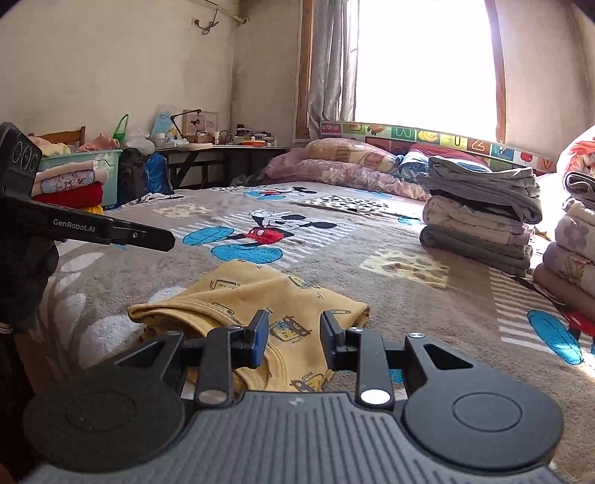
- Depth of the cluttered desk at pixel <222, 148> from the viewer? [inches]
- 62.7in
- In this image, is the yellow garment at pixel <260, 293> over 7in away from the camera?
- yes
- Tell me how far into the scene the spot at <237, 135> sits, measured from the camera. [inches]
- 86.7in
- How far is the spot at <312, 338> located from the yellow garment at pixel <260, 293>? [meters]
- 0.069m
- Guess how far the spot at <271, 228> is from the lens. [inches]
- 22.3in
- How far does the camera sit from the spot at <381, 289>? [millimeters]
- 343mm
